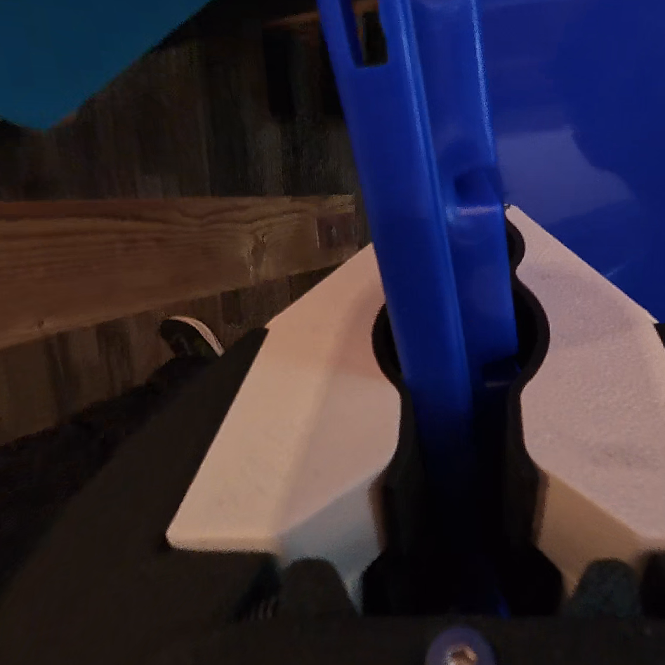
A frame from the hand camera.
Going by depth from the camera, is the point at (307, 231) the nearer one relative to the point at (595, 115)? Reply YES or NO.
NO
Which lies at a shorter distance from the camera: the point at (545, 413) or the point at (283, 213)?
the point at (545, 413)
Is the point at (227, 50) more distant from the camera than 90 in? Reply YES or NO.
NO
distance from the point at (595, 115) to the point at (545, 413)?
around 4.6 in
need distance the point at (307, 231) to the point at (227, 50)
around 26.9 in
